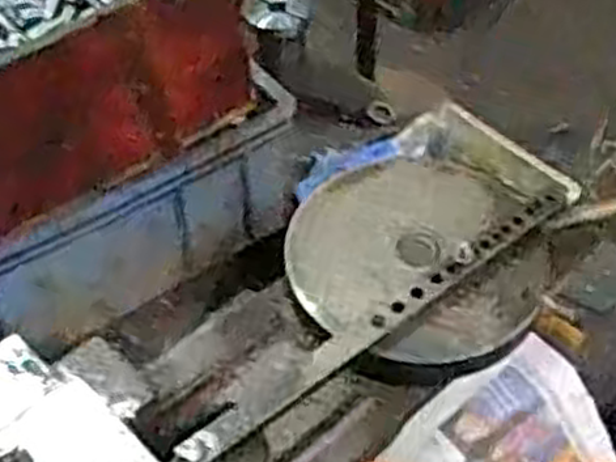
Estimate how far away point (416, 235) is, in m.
0.69
